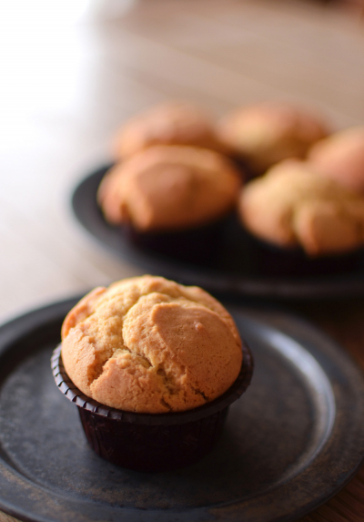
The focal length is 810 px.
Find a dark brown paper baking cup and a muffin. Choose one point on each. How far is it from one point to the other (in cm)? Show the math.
Dark brown paper baking cup: pixel (151, 428), depth ≈ 29.2 cm
Muffin: pixel (152, 371), depth ≈ 29.4 cm
Difference in the image plane ≈ 2.0 cm
Depth difference = 29.4 - 29.2 = 0.2 cm
Distance = √(difference in the image plane² + depth difference²) = √(2.0² + 0.2²) = 2.0 cm
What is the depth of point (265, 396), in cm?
33.8
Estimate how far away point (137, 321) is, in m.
0.305
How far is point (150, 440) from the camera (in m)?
0.296
